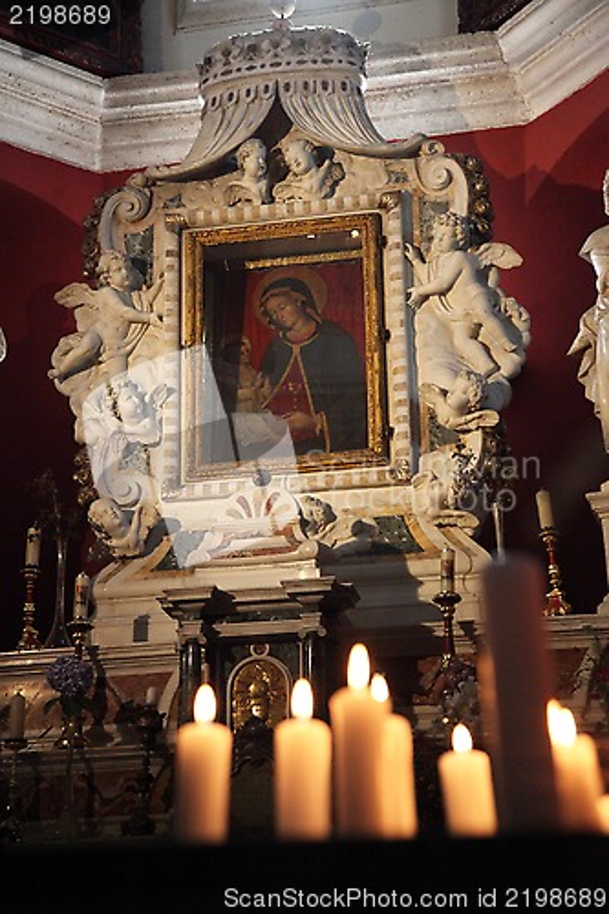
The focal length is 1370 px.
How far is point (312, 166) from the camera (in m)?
5.668
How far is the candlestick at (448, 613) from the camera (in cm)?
446.5
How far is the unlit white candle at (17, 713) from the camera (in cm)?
443.4
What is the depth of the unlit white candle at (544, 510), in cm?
484.6
